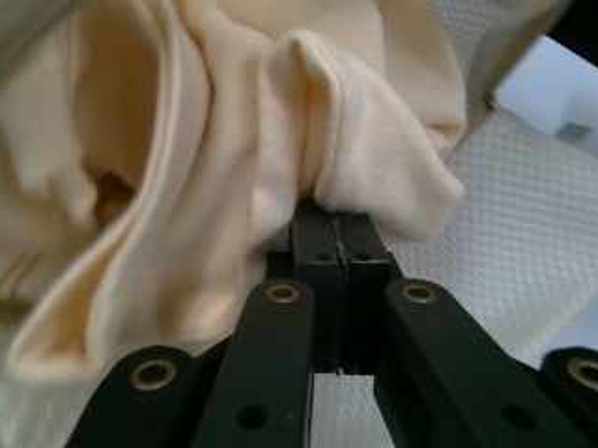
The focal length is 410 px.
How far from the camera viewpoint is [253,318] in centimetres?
6.7

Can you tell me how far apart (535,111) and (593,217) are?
0.351 ft

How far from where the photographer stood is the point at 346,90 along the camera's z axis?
94mm

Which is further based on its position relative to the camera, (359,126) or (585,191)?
(585,191)

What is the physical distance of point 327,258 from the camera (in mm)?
83

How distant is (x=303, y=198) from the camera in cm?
11.0

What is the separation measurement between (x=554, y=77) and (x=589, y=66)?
41mm

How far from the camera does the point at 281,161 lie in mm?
98

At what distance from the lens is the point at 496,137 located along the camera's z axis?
6.74 inches

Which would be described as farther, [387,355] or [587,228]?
[587,228]

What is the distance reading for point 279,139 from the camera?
98 mm

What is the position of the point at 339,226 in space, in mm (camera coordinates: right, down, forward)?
(9, 1, 96)

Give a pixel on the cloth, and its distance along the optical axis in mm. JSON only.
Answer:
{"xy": [337, 120], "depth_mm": 96}

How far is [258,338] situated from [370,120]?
0.205 ft

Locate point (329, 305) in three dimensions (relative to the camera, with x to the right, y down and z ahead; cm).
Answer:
(0.6, 1.7, 8.3)

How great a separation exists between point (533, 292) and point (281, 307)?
14.1cm

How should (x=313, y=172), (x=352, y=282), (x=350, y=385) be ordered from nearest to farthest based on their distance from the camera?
(x=352, y=282) < (x=313, y=172) < (x=350, y=385)

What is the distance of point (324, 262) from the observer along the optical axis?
81 mm
